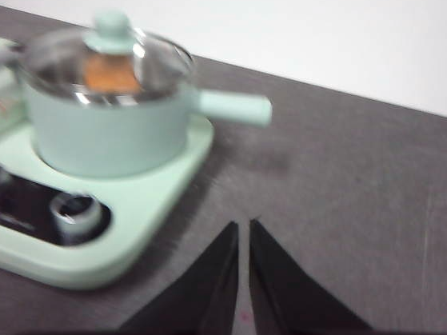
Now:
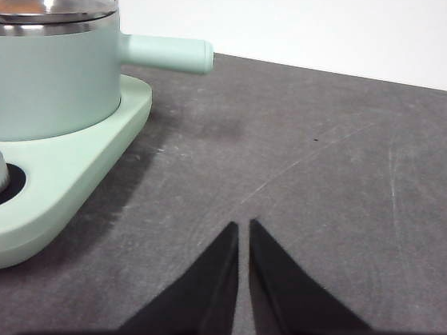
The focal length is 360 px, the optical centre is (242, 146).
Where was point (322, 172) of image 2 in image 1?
[360, 216]
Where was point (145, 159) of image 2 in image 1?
[202, 189]
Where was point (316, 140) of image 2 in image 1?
[358, 179]
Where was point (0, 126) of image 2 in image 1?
[94, 167]
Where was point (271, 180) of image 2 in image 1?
[311, 220]
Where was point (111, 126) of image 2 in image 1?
[177, 166]
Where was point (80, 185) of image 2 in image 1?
[152, 223]
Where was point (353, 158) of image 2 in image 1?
[391, 203]
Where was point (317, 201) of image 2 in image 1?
[351, 247]
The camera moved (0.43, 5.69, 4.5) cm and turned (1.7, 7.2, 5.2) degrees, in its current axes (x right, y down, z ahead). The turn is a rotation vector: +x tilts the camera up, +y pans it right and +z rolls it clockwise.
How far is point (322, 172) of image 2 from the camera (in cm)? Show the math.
Same point in image 1: (360, 216)
Lens distortion: small
Corrected for the turn = (360, 216) rotated by (-1.7, -7.2, -5.2) degrees = (318, 216)
Shift in y = 216 − 172 = 44 px
Pixels from centre = 216 − 146 = 70 px
Depth = (focal length × move down − pixels from centre × move ahead) / shift = (360 × 5.69 − 70 × 4.5) / 44 = (2048.4 − 315) / 44 = 1733.4 / 44 = 39.4 cm
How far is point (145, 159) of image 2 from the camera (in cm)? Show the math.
Same point in image 1: (202, 189)
Lens distortion: small
Corrected for the turn = (202, 189) rotated by (-1.7, -7.2, -5.2) degrees = (160, 207)
Shift in y = 207 − 159 = 48 px
Pixels from centre = 207 − 146 = 61 px
Depth = (focal length × move down − pixels from centre × move ahead) / shift = (360 × 5.69 − 61 × 4.5) / 48 = (2048.4 − 274.5) / 48 = 1773.9 / 48 = 37.0 cm
